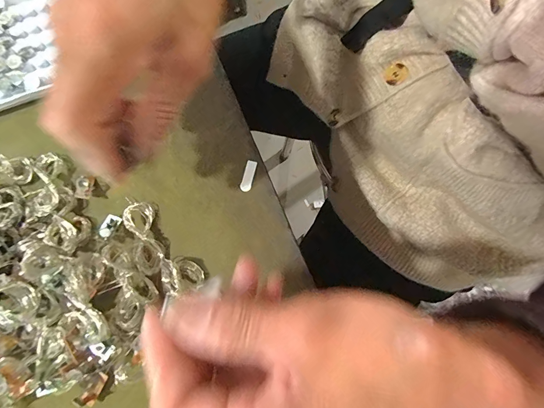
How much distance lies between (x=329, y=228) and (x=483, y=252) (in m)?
0.18

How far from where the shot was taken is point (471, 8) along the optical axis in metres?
0.20

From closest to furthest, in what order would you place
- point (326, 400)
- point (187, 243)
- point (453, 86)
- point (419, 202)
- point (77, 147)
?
point (326, 400) → point (77, 147) → point (187, 243) → point (453, 86) → point (419, 202)

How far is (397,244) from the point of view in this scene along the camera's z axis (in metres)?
0.40

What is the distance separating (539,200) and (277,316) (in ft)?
0.99

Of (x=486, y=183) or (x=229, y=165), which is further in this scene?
(x=486, y=183)

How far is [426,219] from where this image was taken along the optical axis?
1.182 ft

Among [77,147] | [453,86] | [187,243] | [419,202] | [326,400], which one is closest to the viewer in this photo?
[326,400]

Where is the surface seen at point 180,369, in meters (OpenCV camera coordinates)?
(-0.036, 0.065, 0.133)

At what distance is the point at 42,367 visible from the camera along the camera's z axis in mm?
212

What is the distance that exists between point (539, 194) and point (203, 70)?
1.009ft

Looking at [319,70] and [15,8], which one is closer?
[15,8]

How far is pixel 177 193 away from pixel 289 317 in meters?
0.15

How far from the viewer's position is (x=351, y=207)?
430 mm

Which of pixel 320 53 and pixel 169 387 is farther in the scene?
pixel 320 53

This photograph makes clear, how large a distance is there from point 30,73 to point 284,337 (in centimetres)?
28.0

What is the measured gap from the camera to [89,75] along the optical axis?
0.445 ft

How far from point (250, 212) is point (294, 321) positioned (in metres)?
0.13

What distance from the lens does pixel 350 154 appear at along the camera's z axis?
0.39 meters

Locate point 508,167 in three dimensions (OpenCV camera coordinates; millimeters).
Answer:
(207, -31, 304)

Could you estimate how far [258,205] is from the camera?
25.0 centimetres

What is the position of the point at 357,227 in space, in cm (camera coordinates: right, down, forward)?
(10.6, 3.0, 42.5)

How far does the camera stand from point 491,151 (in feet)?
0.98
